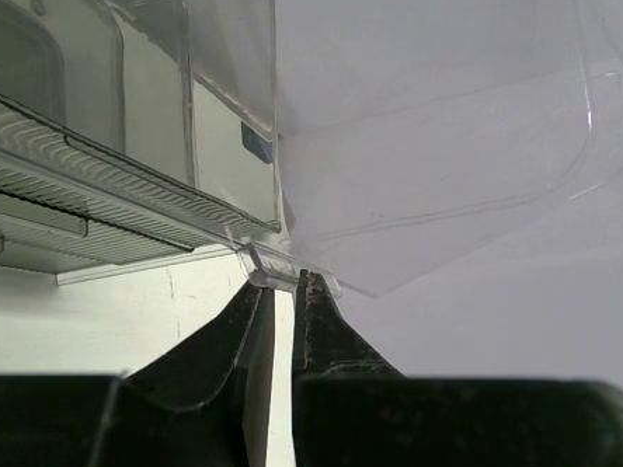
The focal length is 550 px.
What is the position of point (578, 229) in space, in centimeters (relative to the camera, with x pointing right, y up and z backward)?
(32.5, 0.5, -66.9)

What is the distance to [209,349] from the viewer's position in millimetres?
91

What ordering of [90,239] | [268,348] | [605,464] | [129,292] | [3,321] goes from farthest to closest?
[129,292] > [3,321] > [90,239] > [268,348] > [605,464]

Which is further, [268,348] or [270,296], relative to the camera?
[270,296]

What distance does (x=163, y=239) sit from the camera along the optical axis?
0.917ft

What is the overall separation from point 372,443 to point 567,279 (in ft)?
2.301

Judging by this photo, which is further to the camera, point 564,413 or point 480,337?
point 480,337

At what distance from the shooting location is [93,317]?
0.377 m

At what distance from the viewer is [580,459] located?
31 mm

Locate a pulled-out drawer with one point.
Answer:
(428, 133)

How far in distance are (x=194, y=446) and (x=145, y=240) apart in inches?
9.45

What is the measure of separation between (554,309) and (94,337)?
0.525m

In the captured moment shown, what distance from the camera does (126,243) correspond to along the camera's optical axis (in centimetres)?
28.0

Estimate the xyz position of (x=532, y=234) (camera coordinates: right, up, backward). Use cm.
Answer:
(27.5, -0.2, -68.7)

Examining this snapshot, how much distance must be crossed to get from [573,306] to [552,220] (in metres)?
0.107

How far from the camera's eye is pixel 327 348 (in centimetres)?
9.1

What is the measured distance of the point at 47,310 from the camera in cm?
34.1

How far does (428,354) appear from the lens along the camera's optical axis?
0.703 metres
